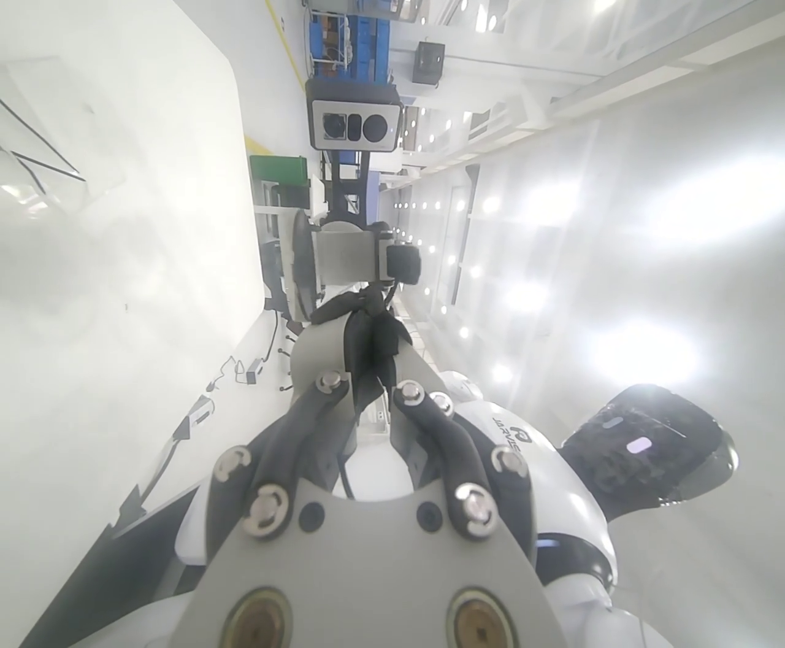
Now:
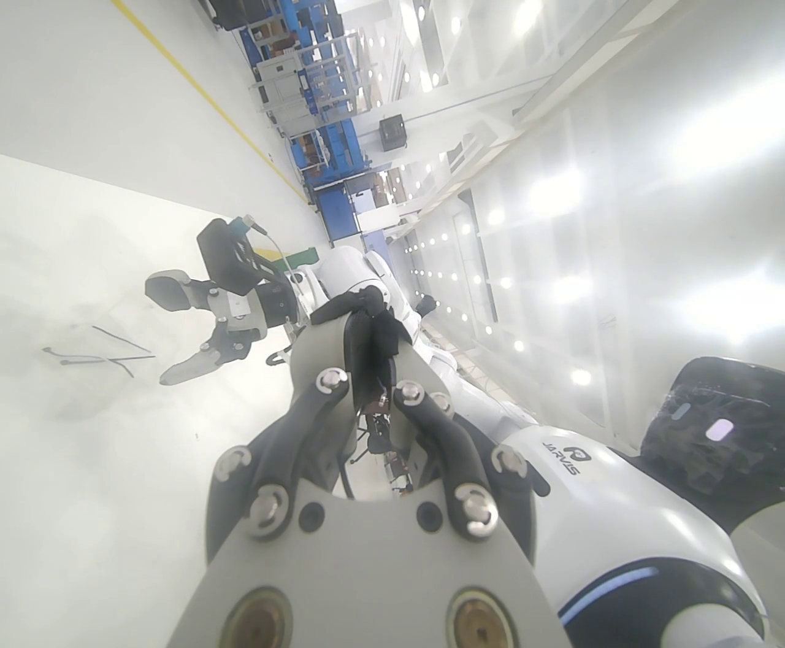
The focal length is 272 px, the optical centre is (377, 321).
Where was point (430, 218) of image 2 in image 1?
[431, 180]
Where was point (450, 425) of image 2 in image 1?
on the gripper
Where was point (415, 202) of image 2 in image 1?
[422, 156]
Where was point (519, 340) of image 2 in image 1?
[465, 327]
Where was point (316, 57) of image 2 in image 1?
out of view
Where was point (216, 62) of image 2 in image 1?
out of view
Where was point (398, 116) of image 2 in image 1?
[441, 46]
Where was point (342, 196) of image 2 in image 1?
hidden
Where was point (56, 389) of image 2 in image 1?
out of view
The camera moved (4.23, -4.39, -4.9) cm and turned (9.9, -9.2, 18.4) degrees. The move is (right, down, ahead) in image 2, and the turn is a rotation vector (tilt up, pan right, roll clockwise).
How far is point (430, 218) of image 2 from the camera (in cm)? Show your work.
Same point in image 1: (431, 180)
Lens distortion: small
Without the rotation = (431, 180) rotated by (-9.9, 9.2, -18.4) degrees = (433, 215)
Parallax in x = 433 - 430 = 3 px, too small to triangulate
Estimated depth ≈ 718.6 cm
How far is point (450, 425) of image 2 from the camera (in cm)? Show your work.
Same point in image 1: it moves with the camera, so can't triangulate
Estimated depth ≈ 8.4 cm
